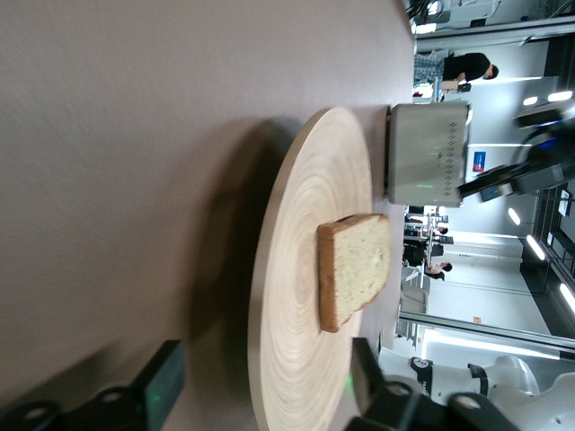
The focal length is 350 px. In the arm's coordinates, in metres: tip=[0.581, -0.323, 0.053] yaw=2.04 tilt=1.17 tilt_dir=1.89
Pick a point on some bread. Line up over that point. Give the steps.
Bread: pixel (354, 244)
Spot straight below the gripper: (173, 327)
Offset right in the picture ≈ 0.210 m
Offset up in the picture ≈ -0.008 m, after correcting for the viewing angle (in raw pixels, the point is above the landing spot)
Picture right, in the arm's axes = (cos(yaw), sin(yaw)) = (cos(2.04), sin(2.04)) = (-0.452, 0.892)
Picture up, in the arm's axes = (-sin(yaw), cos(yaw)) = (-0.892, -0.452)
Move = offset right * picture right + offset up * picture up = 0.210 * (-0.452, 0.892) + (-0.008) * (-0.892, -0.452) = (-0.088, 0.191) m
New position = tip + move = (0.581, -0.323) + (-0.088, 0.191) = (0.493, -0.132) m
Distance to move = sqrt((-0.088)^2 + 0.191^2) = 0.210 m
Already lined up (within 0.02 m)? 0.210 >= 0.02, so no
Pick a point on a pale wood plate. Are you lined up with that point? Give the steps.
Pale wood plate: pixel (298, 363)
Spot straight below the gripper: (173, 327)
Offset right in the picture ≈ 0.117 m
Offset up in the picture ≈ -0.091 m
Picture right, in the arm's axes = (cos(yaw), sin(yaw)) = (cos(2.04), sin(2.04)) = (-0.452, 0.892)
Picture up, in the arm's axes = (-sin(yaw), cos(yaw)) = (-0.892, -0.452)
Move = offset right * picture right + offset up * picture up = 0.117 * (-0.452, 0.892) + (-0.091) * (-0.892, -0.452) = (0.028, 0.145) m
New position = tip + move = (0.581, -0.323) + (0.028, 0.145) = (0.609, -0.178) m
Distance to move = sqrt(0.028^2 + 0.145^2) = 0.148 m
Lined up (within 0.02 m)? 0.148 >= 0.02, so no
